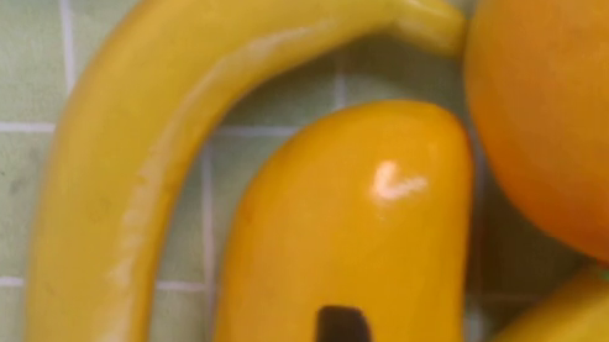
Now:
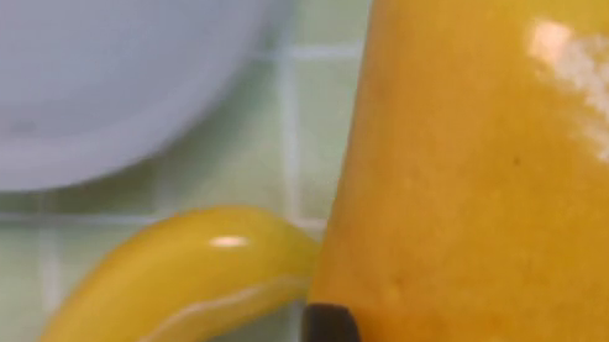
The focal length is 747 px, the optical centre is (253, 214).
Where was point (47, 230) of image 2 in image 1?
out of view
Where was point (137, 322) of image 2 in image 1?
[203, 44]
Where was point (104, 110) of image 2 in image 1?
out of view
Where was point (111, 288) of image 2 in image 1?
[172, 7]
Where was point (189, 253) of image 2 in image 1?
out of view
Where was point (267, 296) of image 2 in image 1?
[343, 16]
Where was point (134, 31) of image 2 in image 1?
out of view
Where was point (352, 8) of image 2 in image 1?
out of view
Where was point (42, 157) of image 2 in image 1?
out of view
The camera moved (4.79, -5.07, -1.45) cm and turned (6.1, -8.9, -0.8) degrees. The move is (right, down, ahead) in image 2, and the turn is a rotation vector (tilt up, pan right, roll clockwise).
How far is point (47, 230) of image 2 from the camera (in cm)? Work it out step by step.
Same point in image 1: out of view, so can't triangulate
Depth by eye ~ 24.5 cm
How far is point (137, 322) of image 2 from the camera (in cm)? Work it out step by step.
Same point in image 1: (203, 44)
Lens distortion: small
Corrected for the turn = (203, 44) rotated by (-6.1, 8.9, 0.8) degrees = (321, 126)
Shift in y = 126 - 322 = -196 px
Pixels from centre = 126 - 214 = -88 px
Depth = (focal length * move down - pixels from centre * move ahead) / shift = (747 * (-5.07) - (-88) * (-1.45)) / (-196) = (-3787.29 - 127.6) / (-196) = -3914.89 / (-196) = 20.0 cm
